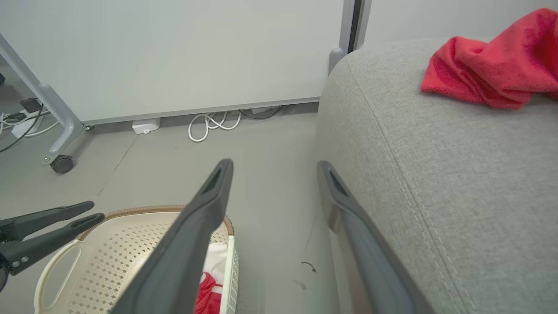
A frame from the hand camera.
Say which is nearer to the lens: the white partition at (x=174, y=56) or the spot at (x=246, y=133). white partition at (x=174, y=56)
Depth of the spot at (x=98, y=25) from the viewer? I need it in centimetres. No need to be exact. 55
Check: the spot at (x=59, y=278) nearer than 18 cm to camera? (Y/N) N
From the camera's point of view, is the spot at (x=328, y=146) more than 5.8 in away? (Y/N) Y
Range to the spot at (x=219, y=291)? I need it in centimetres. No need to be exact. 37
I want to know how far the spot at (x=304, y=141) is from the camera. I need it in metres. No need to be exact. 0.71
